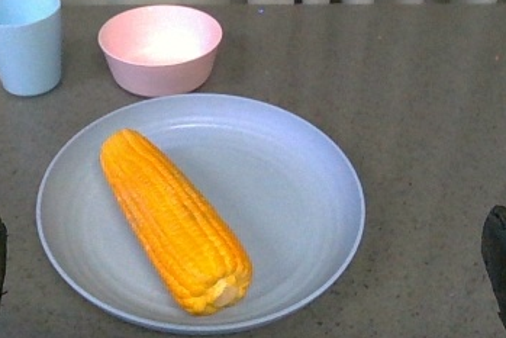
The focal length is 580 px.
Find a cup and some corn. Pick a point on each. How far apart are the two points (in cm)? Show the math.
Cup: at (22, 48), depth ~ 51.7 cm
Corn: at (196, 251), depth ~ 33.6 cm
Gap across the image ~ 20.4 cm
Depth gap = 51.7 - 33.6 = 18.1 cm
Total distance = sqrt(gap across the image**2 + depth gap**2) = sqrt(20.4**2 + 18.1**2) = 27.3 cm
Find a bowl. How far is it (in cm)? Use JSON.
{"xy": [160, 48], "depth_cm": 61.3}
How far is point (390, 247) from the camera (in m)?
0.394
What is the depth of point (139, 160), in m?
0.402
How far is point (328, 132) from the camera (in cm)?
50.4
